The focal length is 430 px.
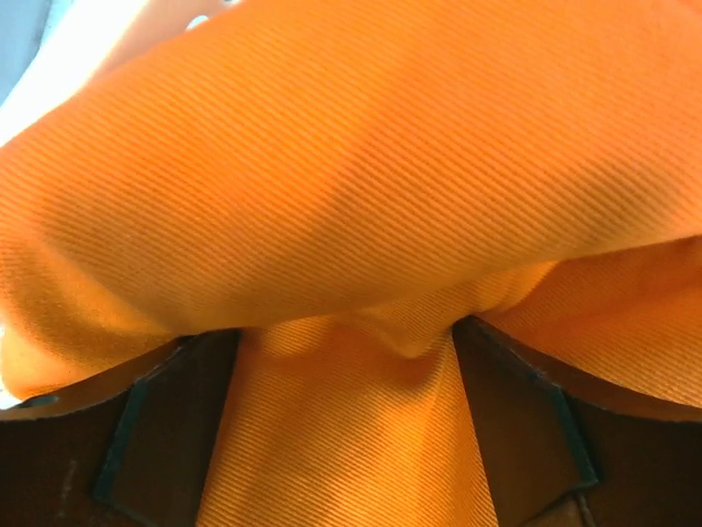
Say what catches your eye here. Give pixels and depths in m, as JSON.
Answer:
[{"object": "orange trousers", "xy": [362, 197], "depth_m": 0.082}]

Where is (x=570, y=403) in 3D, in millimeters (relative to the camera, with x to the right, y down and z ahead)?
(39, 24, 76)

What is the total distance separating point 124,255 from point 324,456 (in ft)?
0.260

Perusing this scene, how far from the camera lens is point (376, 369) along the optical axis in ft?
0.433

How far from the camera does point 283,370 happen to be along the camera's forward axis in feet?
0.442

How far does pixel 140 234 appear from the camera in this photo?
0.084m

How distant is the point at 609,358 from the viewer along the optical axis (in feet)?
0.356

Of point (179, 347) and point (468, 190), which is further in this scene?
point (179, 347)

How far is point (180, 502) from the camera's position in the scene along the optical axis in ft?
0.337

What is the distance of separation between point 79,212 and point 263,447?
0.081m

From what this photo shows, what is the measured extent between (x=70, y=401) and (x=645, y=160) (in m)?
0.111

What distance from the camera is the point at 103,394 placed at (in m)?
0.077

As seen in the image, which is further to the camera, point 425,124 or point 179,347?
point 179,347

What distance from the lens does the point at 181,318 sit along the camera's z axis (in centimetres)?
9.8

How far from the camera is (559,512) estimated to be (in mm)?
80

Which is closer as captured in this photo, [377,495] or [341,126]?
[341,126]

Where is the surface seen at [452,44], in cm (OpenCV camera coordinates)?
(1.8, -4.1, 7.8)

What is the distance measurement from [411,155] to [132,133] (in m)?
0.053
